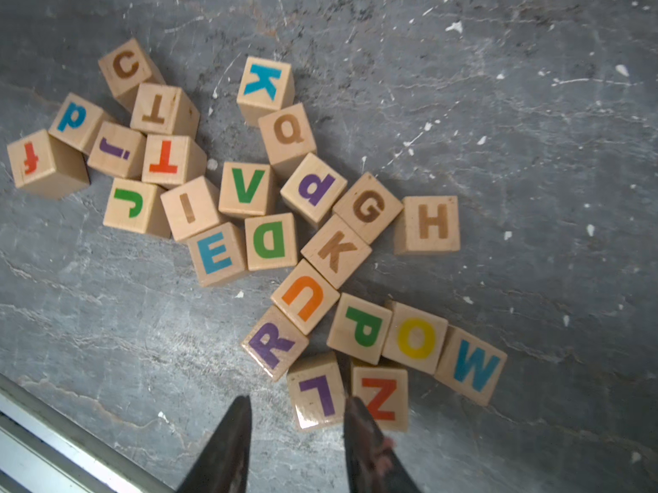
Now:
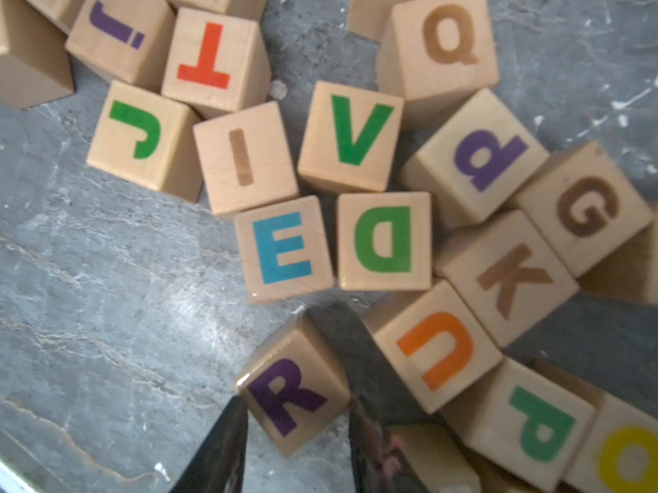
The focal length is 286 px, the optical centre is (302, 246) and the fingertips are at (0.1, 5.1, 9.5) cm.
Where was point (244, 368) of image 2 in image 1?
[210, 337]
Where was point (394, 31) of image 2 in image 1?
[260, 131]
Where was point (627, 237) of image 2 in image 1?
[392, 218]
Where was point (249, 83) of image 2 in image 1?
[188, 167]
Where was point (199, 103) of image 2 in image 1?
[162, 183]
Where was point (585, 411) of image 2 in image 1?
[387, 314]
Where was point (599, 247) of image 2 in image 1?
[378, 226]
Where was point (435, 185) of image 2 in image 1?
[294, 206]
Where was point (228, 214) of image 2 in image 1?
[183, 239]
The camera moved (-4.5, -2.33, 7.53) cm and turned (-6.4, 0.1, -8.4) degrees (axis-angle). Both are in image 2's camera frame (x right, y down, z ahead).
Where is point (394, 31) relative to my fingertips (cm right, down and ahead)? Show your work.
Match in image 1: (260, 131)
Lens distortion: small
Corrected for the turn = (260, 131) rotated by (6.4, -0.1, 8.4) degrees = (278, 87)
Shift in x = 278 - 394 = -116 px
Pixels from centre = 278 - 302 = -24 px
Depth = (focal length * move right - pixels from centre * move ahead) / shift = (286 * (-4.5) - (-24) * 7.53) / (-116) = (-1287 - (-180.72)) / (-116) = -1106.28 / (-116) = 9.5 cm
Right of the camera ~ 3.1 cm
Down from the camera ~ -6.7 cm
From the fingertips = (right, down, depth) - fingertips = (3.1, -6.7, 9.5) - (0.1, 5.1, 9.5) = (3.0, -11.8, 0.0) cm
Would the fingertips close on that exact spot? no
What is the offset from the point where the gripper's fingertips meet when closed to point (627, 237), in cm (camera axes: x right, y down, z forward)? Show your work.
Match in image 1: (392, 218)
Lens distortion: small
Corrected for the turn = (392, 218) rotated by (6.4, -0.1, 8.4) degrees = (398, 199)
Shift in x = 398 - 627 = -229 px
Pixels from centre = 398 - 302 = 96 px
Depth = (focal length * move right - pixels from centre * move ahead) / shift = (286 * (-4.5) - 96 * 7.53) / (-229) = (-1287 - 722.88) / (-229) = -2009.88 / (-229) = 8.8 cm
Right of the camera = (x - centre x) * depth / focal length = (627 - 302) * 8.8 / 286 = 10.0 cm
Down from the camera = (y - centre y) * depth / focal length = (237 - 246) * 8.8 / 286 = -0.3 cm
From the fingertips = (right, down, depth) - fingertips = (10.0, -0.3, 8.8) - (0.1, 5.1, 9.5) = (9.9, -5.4, -0.7) cm
Would the fingertips close on that exact spot? no
